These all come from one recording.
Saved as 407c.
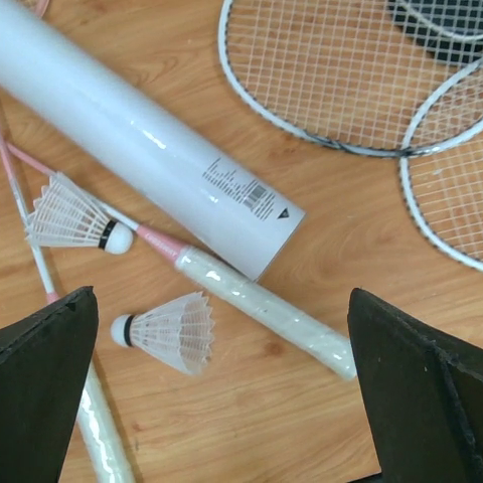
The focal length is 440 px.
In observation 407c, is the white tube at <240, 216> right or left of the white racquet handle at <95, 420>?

Right.

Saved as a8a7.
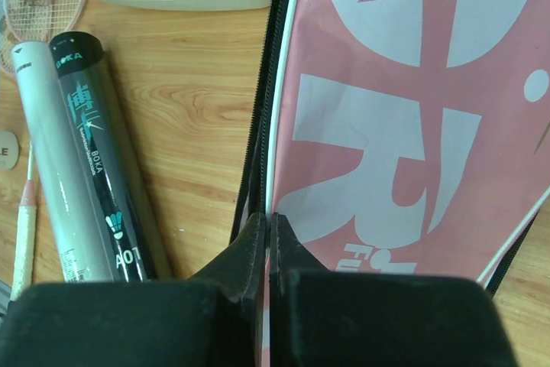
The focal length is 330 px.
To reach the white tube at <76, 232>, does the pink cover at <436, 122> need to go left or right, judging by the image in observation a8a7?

Left.

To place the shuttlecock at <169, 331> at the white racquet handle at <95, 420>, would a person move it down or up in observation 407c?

Down.

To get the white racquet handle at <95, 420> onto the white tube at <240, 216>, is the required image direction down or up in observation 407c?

Up.

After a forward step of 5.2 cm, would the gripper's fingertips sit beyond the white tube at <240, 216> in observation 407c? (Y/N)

N.

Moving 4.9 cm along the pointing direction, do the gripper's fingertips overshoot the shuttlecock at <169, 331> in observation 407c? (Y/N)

N.

